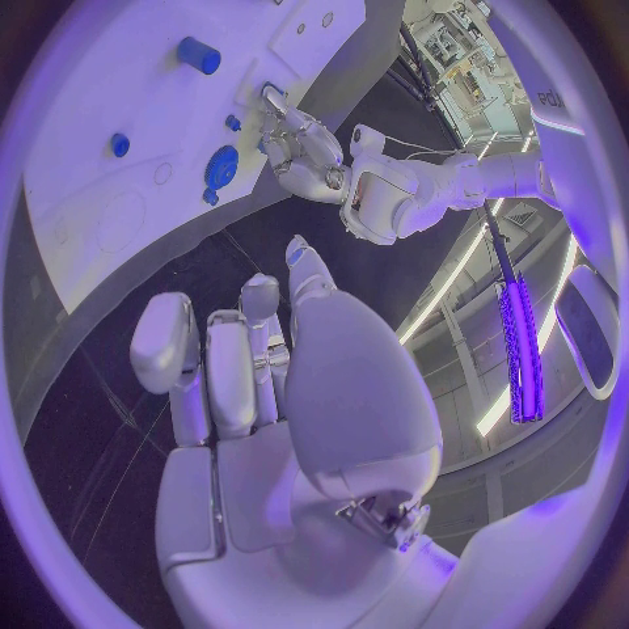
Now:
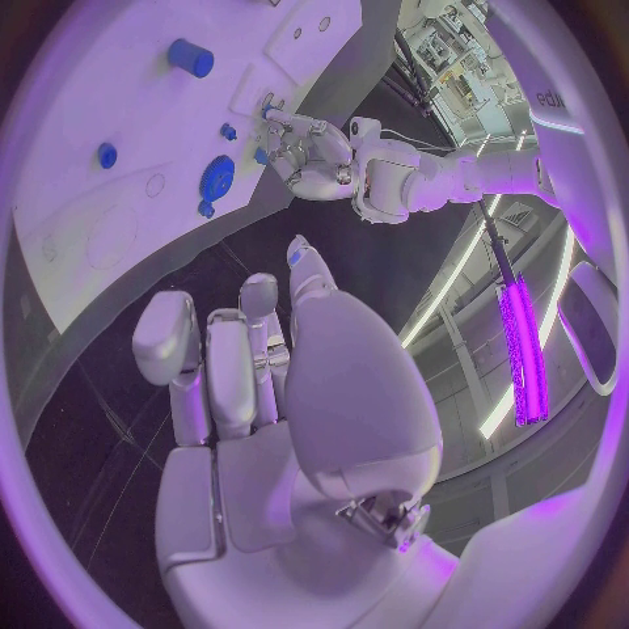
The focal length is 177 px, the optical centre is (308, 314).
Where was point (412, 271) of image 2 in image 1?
[413, 265]
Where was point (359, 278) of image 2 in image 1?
[360, 270]
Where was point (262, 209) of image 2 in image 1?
[265, 198]
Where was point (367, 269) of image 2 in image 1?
[368, 261]
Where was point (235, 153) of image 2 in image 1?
[239, 144]
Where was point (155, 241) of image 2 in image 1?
[161, 227]
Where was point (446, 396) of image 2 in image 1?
[444, 392]
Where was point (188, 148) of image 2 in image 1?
[194, 139]
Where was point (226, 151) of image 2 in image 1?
[230, 141]
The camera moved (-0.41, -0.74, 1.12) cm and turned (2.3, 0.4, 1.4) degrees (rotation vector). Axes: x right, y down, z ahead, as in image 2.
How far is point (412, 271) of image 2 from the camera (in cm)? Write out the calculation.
Same point in image 1: (413, 265)
Lens distortion: too large to triangulate
Depth by eye ≈ 115.7 cm
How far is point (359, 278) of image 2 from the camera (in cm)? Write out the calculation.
Same point in image 1: (360, 270)
Lens distortion: too large to triangulate
Depth by eye ≈ 115.7 cm
